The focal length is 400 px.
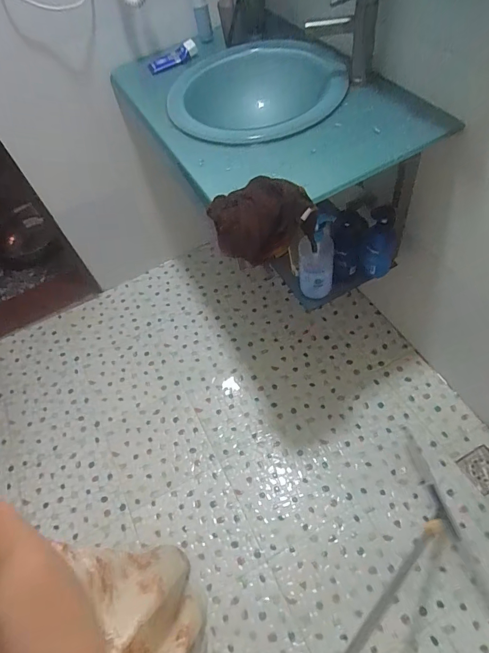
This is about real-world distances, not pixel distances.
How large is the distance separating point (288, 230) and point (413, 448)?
83.8cm

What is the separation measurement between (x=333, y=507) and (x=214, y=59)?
133.5cm

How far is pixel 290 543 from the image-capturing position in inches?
43.26

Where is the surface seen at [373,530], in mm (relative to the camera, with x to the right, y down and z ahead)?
(351, 554, 1085)

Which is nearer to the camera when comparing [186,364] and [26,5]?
[26,5]

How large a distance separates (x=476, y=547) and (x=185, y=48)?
1.580 m

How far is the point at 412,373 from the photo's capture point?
132.1 cm

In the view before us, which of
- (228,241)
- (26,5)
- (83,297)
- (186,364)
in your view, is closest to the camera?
(228,241)

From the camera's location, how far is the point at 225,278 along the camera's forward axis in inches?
65.41

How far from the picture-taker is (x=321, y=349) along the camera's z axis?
143.2cm

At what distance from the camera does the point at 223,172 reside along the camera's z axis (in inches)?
34.50

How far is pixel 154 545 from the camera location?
3.682 ft

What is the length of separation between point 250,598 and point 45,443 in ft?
2.630

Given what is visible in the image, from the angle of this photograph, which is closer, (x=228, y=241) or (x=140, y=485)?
(x=228, y=241)

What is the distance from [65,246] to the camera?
168.0cm

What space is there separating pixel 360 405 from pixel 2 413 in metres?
1.223

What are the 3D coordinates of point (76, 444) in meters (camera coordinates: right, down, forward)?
(-0.555, 0.390, 1.315)

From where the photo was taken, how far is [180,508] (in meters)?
1.174

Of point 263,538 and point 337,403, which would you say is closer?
point 263,538

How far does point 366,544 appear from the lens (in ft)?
3.515

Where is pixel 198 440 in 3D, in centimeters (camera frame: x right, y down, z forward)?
(-14.8, 36.6, 128.1)

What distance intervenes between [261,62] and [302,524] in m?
1.313

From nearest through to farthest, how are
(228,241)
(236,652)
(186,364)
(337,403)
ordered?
(228,241), (236,652), (337,403), (186,364)
